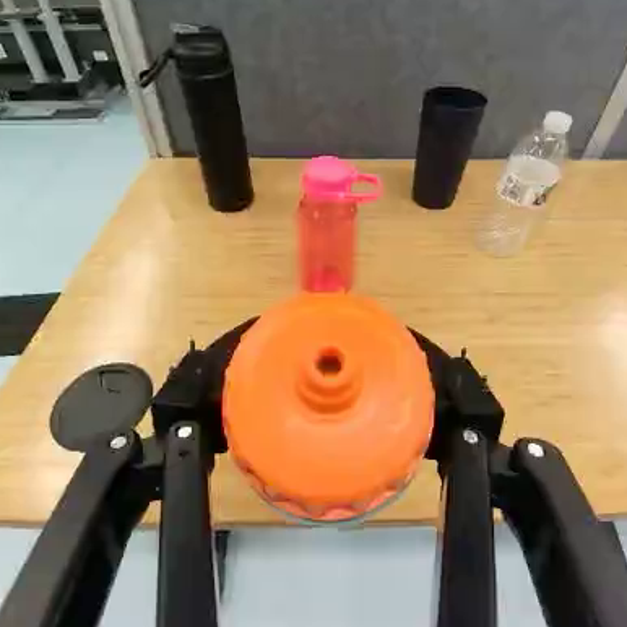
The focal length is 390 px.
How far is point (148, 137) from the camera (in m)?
0.718
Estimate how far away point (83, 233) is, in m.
1.707
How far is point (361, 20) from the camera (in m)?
0.624
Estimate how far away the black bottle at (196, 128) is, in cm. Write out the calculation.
Physical size ~ 25.4 cm
Opposite edges: (176, 24), (213, 209)
Apparent size = sqrt((213 - 176)**2 + (209 - 24)**2) = 189 px
Depth = focal length * physical size / apparent size = 390 * 25.4 / 189 = 52.4 cm
